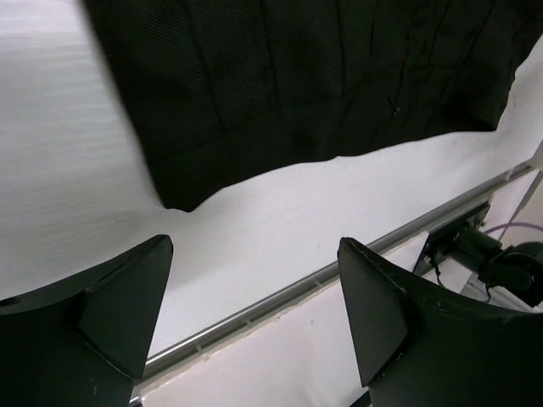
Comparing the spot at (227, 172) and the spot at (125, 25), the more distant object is the spot at (227, 172).
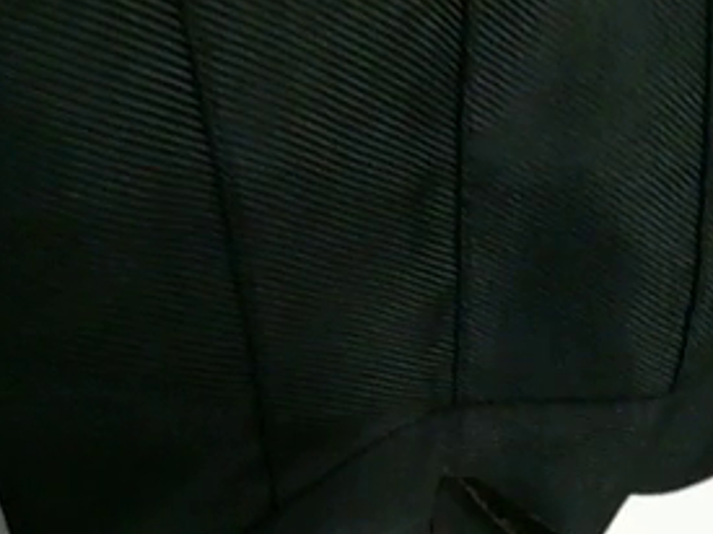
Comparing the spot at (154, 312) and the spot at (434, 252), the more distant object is the spot at (434, 252).
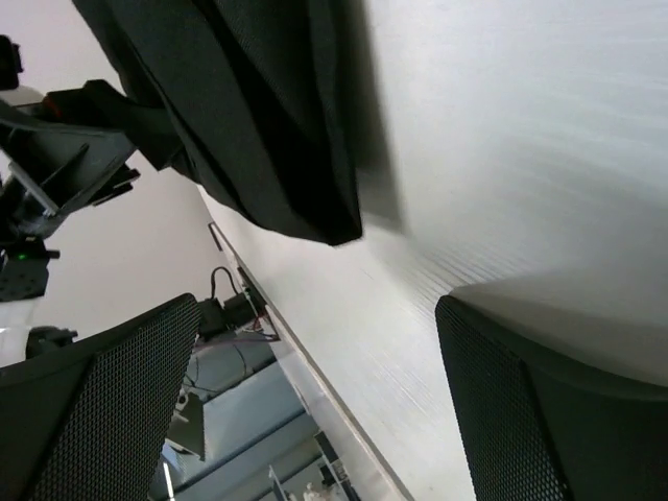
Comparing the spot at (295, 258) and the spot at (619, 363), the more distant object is the spot at (295, 258).
